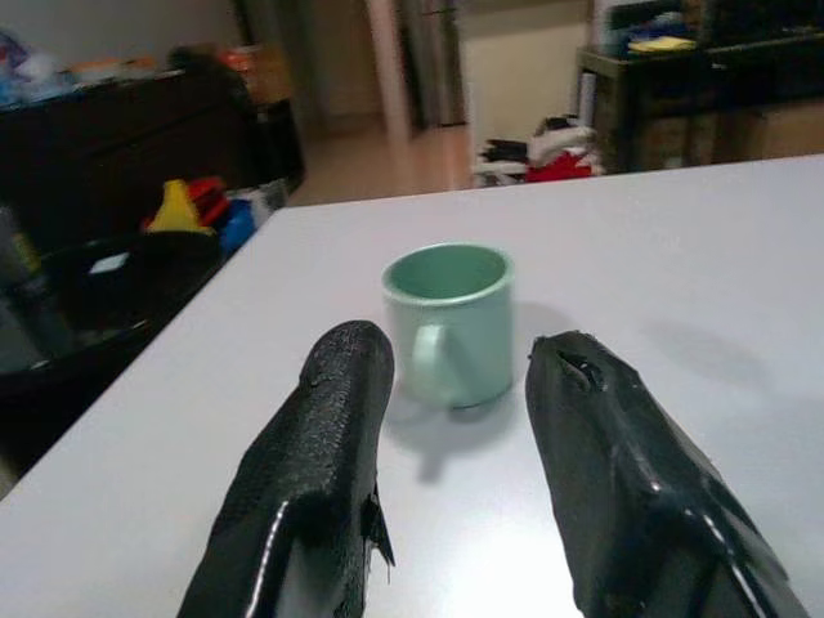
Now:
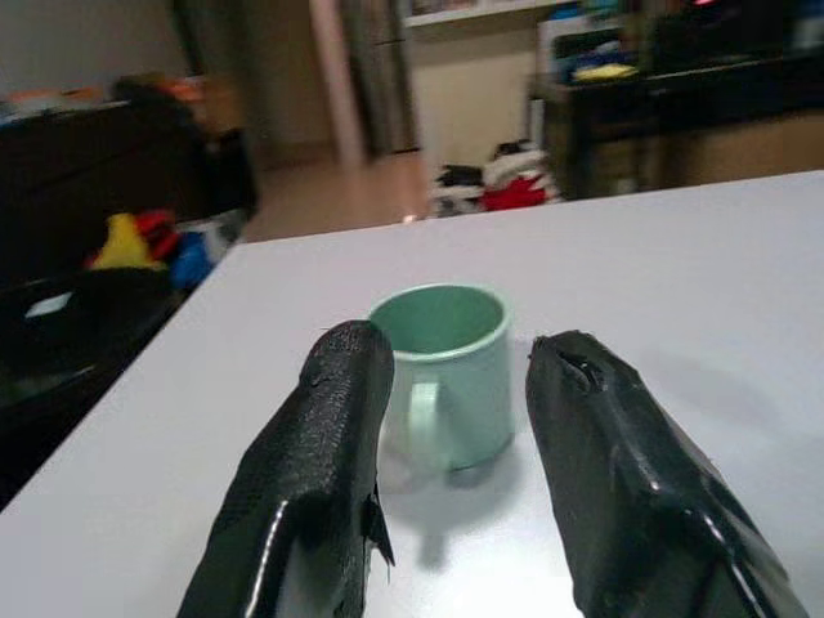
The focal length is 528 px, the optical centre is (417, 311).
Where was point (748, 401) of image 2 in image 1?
[752, 369]
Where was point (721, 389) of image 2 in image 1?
[727, 357]
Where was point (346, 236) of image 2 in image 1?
[383, 204]
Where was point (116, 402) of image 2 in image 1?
[166, 345]
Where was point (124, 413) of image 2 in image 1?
[172, 355]
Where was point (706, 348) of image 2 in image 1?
[719, 319]
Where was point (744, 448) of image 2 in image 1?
[740, 411]
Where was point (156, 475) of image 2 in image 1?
[198, 408]
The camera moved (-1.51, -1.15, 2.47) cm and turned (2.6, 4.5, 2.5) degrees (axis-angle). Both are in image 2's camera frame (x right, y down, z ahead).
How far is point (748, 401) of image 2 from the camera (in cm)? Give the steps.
In image 1: (752, 369)
Lens distortion: small
Without the rotation = (752, 369) rotated by (-2.6, -4.5, -2.5) degrees = (701, 377)
Parallax in x = 701 − 748 = -47 px
Pixels from centre = 701 − 417 = 284 px
Depth = (focal length × move right − pixels from centre × move ahead) ÷ parallax = (528 × (-1.51) − 284 × 2.47) ÷ (-47) = (-797.28 − 701.48) ÷ (-47) = -1498.76 ÷ (-47) = 31.9 cm
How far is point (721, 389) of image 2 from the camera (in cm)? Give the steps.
In image 1: (727, 357)
Lens distortion: small
Without the rotation = (727, 357) rotated by (-2.6, -4.5, -2.5) degrees = (677, 367)
Parallax in x = 677 − 721 = -44 px
Pixels from centre = 677 − 417 = 260 px
Depth = (focal length × move right − pixels from centre × move ahead) ÷ parallax = (528 × (-1.51) − 260 × 2.47) ÷ (-44) = (-797.28 − 642.2) ÷ (-44) = -1439.48 ÷ (-44) = 32.7 cm
